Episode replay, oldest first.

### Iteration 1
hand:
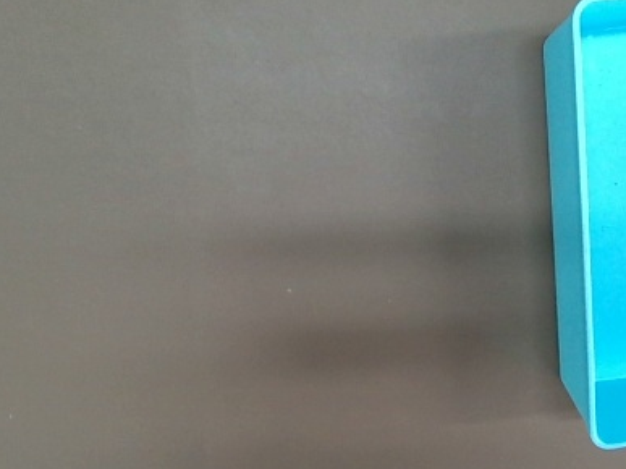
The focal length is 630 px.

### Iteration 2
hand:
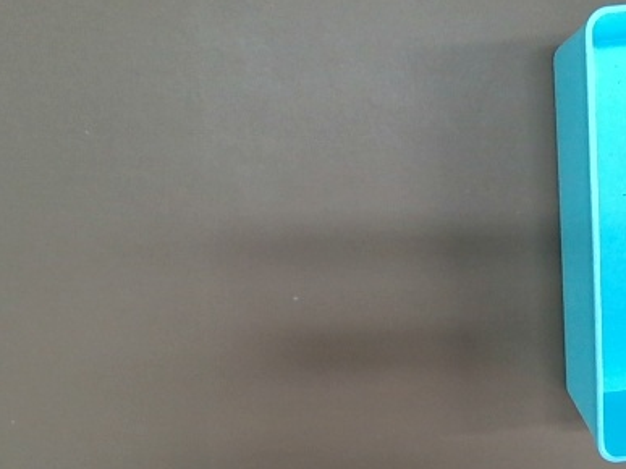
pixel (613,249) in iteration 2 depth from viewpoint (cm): 51.3

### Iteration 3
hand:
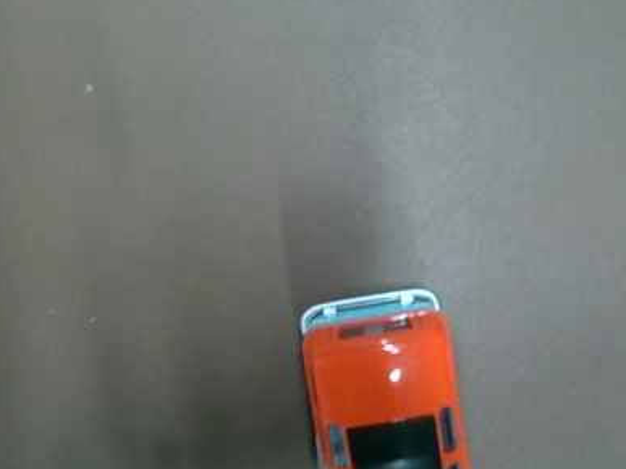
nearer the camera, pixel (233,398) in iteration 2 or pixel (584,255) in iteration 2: pixel (584,255) in iteration 2
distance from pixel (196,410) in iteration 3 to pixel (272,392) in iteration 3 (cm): 3.0

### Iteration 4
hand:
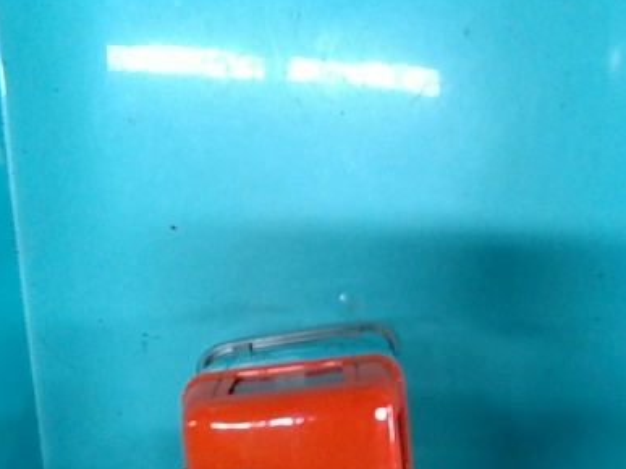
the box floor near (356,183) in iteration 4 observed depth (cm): 19.5

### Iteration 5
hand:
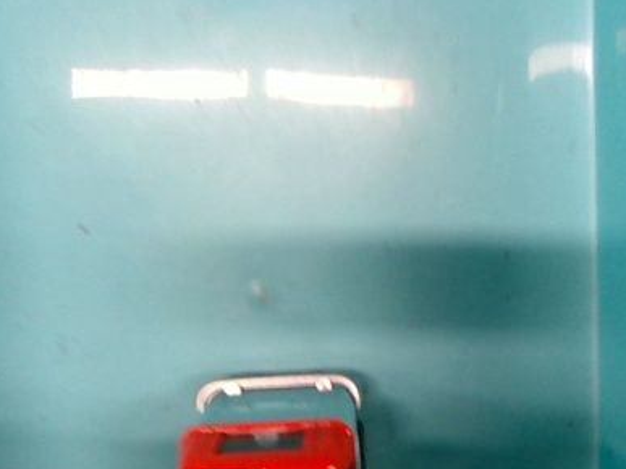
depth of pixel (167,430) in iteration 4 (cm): 20.9
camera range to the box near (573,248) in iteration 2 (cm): 47.2
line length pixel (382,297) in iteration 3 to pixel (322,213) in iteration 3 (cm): 3.8
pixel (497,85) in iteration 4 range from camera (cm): 18.8
